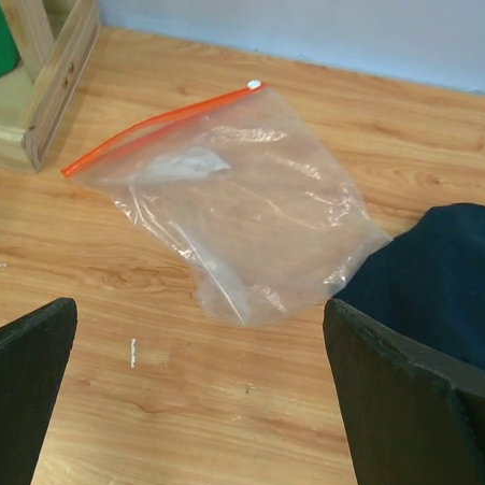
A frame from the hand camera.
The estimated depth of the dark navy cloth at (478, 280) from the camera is 14.3 inches.
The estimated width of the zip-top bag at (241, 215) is 10.5 inches.
